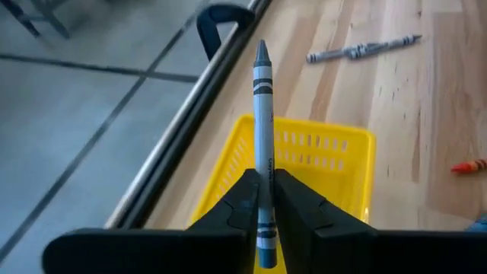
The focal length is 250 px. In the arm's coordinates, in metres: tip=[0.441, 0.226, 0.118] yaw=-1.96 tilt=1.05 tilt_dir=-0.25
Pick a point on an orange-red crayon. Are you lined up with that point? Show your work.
Orange-red crayon: pixel (475, 166)
Spot straight below the gripper: (267, 182)
Gap right in the picture ≈ 0.161 m
Gap up in the picture ≈ 0.058 m
Picture right, in the arm's axes = (cos(yaw), sin(yaw)) = (cos(-1.96), sin(-1.96)) = (-0.379, -0.925)
Picture up, in the arm's axes = (-sin(yaw), cos(yaw)) = (0.925, -0.379)
Move = gap right × picture right + gap up × picture up = 0.161 × (-0.379, -0.925) + 0.058 × (0.925, -0.379) = (-0.007, -0.171) m
New position = tip + move = (0.441, 0.226) + (-0.007, -0.171) = (0.434, 0.055) m
Distance to move = √((-0.007)² + (-0.171)²) = 0.171 m
Lined up (within 0.02 m)? 0.171 ≥ 0.02, so no
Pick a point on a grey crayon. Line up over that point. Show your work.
Grey crayon: pixel (262, 65)
Spot straight below the gripper: (267, 182)
Gap right in the picture ≈ 0.007 m, ignoring height (the point only appears left of the landing spot because of the viewpoint)
Gap up in the picture ≈ 0.034 m
Picture right, in the arm's axes = (cos(yaw), sin(yaw)) = (cos(-1.96), sin(-1.96)) = (-0.379, -0.925)
Picture up, in the arm's axes = (-sin(yaw), cos(yaw)) = (0.925, -0.379)
Move = gap right × picture right + gap up × picture up = 0.007 × (-0.379, -0.925) + 0.034 × (0.925, -0.379) = (0.029, -0.019) m
New position = tip + move = (0.441, 0.226) + (0.029, -0.019) = (0.470, 0.207) m
Distance to move = √(0.029² + (-0.019)²) = 0.035 m
Lined up already (within 0.02 m)? 0.035 ≥ 0.02, so no
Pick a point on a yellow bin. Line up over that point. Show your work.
Yellow bin: pixel (325, 152)
Spot straight below the gripper: (267, 182)
Gap right in the picture ≈ 0.038 m
Gap up in the picture ≈ 0.073 m
Picture right, in the arm's axes = (cos(yaw), sin(yaw)) = (cos(-1.96), sin(-1.96)) = (-0.379, -0.925)
Picture up, in the arm's axes = (-sin(yaw), cos(yaw)) = (0.925, -0.379)
Move = gap right × picture right + gap up × picture up = 0.038 × (-0.379, -0.925) + 0.073 × (0.925, -0.379) = (0.053, -0.063) m
New position = tip + move = (0.441, 0.226) + (0.053, -0.063) = (0.494, 0.163) m
Distance to move = √(0.053² + (-0.063)²) = 0.082 m
Lined up already (within 0.02 m)? 0.082 ≥ 0.02, so no
